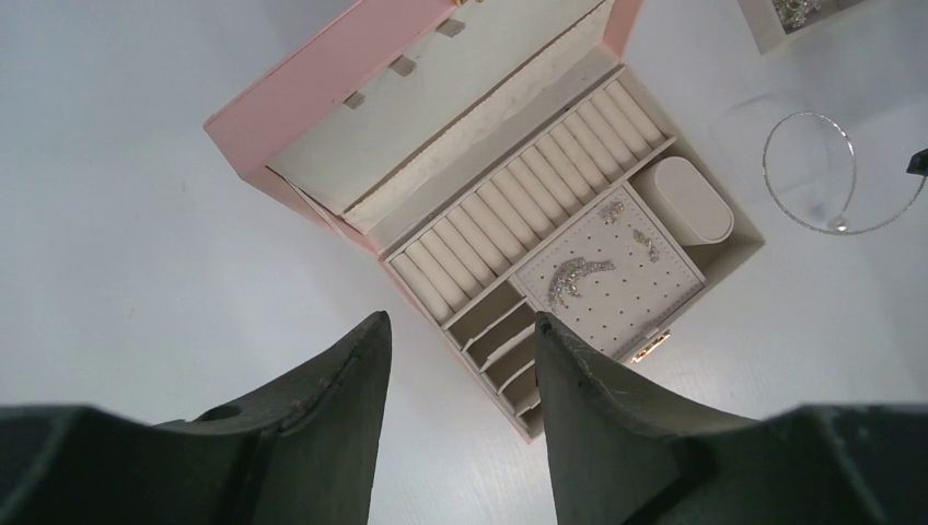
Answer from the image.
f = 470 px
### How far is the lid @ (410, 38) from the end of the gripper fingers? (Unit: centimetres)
The lid @ (410, 38) is 10.2 cm away.

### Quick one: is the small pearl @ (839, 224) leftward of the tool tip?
No

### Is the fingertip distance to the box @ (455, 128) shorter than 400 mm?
Yes

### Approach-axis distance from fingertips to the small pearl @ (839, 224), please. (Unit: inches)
8.5 in.

